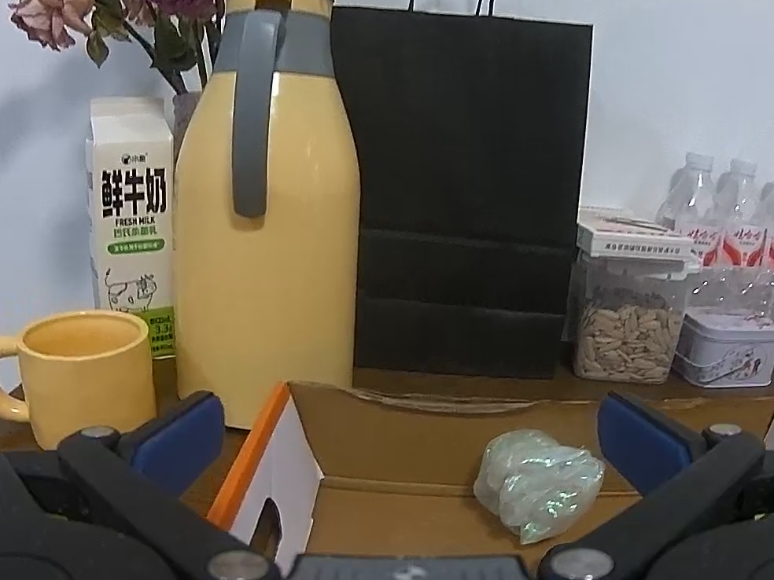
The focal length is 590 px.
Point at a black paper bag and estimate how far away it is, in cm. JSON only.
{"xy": [463, 198], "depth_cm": 51.6}
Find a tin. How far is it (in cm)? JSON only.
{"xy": [731, 351], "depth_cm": 51.4}
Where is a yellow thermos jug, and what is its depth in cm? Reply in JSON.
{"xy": [267, 214], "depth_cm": 36.6}
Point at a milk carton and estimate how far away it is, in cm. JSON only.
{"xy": [133, 229], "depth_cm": 46.1}
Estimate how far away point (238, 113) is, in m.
0.319
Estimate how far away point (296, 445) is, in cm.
31.1
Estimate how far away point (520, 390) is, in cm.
51.2
